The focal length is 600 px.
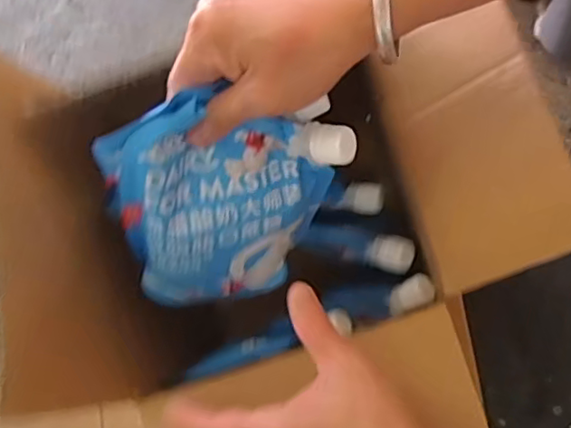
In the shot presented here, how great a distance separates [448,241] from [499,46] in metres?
0.14

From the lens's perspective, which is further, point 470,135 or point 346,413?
point 470,135

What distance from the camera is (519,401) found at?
3.196ft

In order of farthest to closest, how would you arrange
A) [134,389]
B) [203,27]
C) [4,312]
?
1. [134,389]
2. [4,312]
3. [203,27]

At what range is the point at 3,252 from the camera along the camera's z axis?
0.39m

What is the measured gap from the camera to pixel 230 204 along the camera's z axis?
0.39m

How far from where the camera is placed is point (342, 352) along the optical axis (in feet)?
1.16

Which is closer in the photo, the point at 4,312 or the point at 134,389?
the point at 4,312

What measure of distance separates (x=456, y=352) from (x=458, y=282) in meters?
0.05

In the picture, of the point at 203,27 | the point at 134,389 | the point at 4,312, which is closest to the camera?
the point at 203,27

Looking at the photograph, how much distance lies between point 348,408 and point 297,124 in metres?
0.17

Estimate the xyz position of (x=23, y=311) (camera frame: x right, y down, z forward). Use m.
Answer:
(-0.151, 0.058, 0.384)

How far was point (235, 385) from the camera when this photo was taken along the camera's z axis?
0.44 m

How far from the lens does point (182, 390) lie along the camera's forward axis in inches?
17.82

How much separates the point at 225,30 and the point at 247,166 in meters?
0.10

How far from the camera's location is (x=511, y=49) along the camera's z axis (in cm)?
39.2

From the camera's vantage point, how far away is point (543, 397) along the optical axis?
97.8 centimetres

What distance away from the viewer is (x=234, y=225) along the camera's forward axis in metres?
0.40

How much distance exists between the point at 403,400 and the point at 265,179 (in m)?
0.16

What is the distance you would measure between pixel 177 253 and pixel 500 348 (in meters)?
0.80

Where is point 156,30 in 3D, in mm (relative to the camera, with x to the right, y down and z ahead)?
(-313, -466, 1579)

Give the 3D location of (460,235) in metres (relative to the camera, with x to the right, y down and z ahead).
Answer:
(0.127, 0.016, 0.415)
